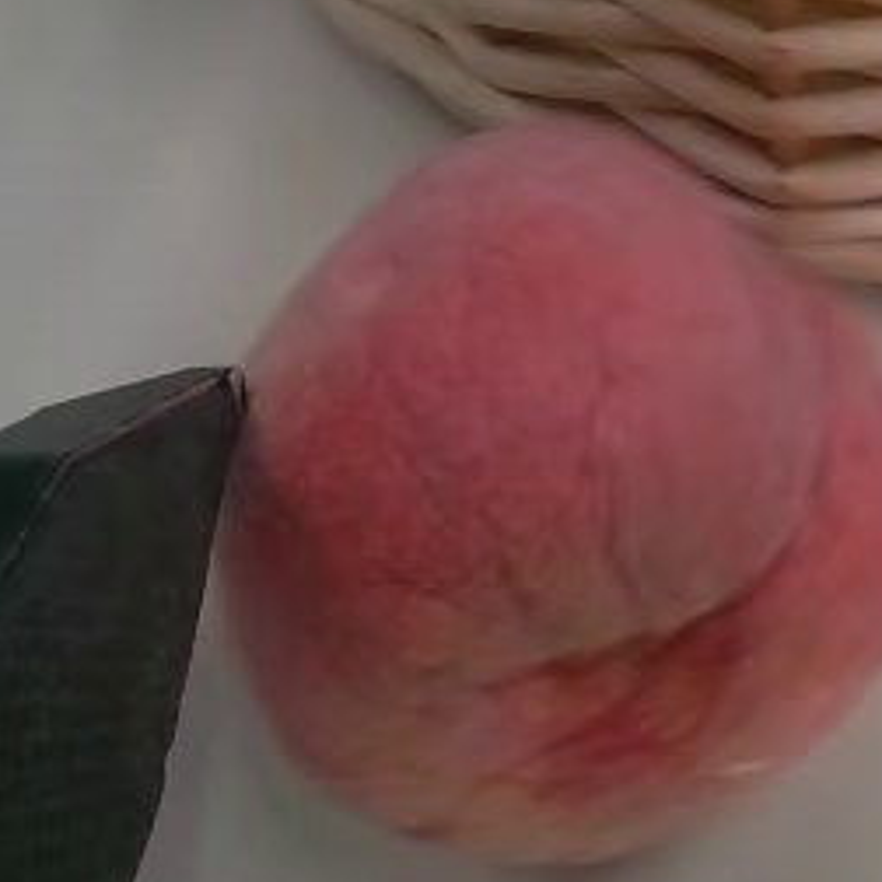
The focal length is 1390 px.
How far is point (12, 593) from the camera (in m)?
0.066
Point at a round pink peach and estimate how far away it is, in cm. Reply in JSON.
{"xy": [572, 484], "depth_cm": 9.1}
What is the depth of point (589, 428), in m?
0.091
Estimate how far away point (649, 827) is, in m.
0.113
